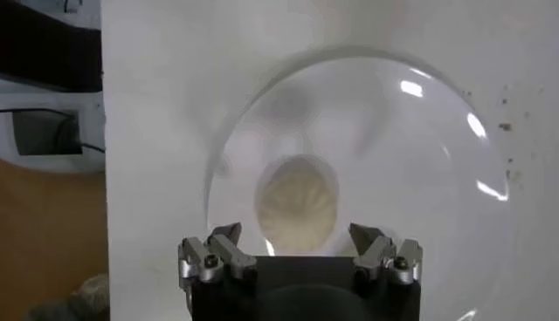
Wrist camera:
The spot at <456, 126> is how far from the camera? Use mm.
295 mm
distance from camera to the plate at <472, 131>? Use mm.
291 mm
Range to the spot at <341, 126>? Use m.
0.302 m
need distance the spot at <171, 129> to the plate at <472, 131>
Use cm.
30.9 cm
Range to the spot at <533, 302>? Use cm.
32.7 cm
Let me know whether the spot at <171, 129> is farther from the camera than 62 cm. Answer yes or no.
no
